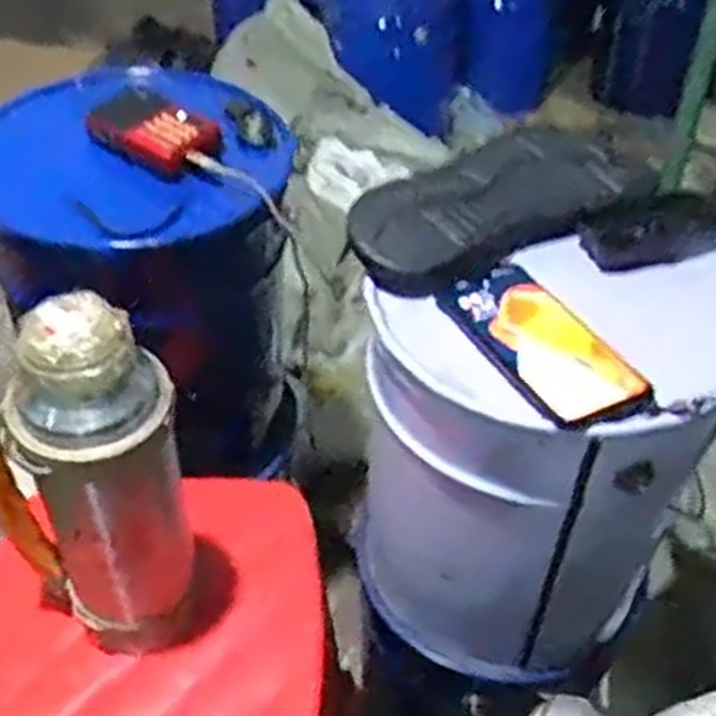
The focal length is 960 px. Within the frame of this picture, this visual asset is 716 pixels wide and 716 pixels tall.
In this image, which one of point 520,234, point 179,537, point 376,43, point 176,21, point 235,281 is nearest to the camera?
point 179,537

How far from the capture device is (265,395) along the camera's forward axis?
45.21 inches

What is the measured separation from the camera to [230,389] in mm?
1135

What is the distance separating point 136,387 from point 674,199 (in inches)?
17.91

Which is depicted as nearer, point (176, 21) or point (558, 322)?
point (558, 322)

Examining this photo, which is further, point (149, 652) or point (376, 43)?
point (376, 43)

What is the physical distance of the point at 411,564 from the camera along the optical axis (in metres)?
0.887

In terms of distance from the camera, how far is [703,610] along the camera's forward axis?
1353 mm

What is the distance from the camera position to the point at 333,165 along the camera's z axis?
65.34 inches

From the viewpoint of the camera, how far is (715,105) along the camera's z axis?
228.9cm

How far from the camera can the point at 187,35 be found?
269.2 cm

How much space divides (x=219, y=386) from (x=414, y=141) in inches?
31.69

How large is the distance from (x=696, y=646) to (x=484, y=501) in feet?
2.575

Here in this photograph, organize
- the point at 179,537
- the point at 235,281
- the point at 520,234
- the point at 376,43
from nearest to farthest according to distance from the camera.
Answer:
the point at 179,537, the point at 520,234, the point at 235,281, the point at 376,43

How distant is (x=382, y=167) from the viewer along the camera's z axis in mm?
1674

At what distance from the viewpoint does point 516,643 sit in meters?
0.867

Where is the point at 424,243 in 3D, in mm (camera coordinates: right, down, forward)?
(51, -89, 752)

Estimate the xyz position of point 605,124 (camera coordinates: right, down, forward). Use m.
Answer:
(0.583, -0.549, 2.309)

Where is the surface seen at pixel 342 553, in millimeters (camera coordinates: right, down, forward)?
(-22, 276, 1346)

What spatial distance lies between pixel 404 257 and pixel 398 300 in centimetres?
3.8

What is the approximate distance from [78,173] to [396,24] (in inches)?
49.29

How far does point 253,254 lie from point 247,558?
1.115ft
